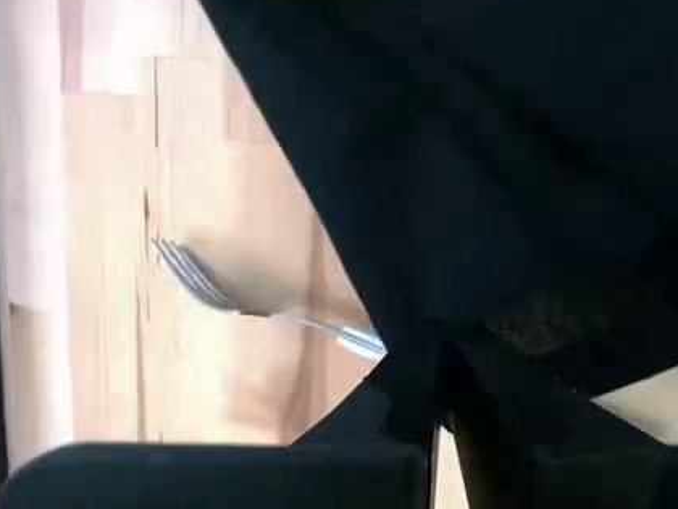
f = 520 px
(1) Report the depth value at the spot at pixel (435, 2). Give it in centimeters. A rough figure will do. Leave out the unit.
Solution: 15
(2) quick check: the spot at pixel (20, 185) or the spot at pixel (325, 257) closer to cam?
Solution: spot at pixel (325, 257)
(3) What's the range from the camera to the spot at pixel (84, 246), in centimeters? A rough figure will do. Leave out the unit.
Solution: 24
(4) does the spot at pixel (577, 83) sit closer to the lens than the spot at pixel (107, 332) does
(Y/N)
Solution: Y
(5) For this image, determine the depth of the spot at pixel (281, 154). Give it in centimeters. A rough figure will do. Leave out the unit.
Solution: 18
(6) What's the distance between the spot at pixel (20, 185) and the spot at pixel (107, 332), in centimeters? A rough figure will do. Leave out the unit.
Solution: 8
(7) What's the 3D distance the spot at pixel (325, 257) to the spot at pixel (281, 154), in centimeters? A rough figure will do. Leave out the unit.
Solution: 4
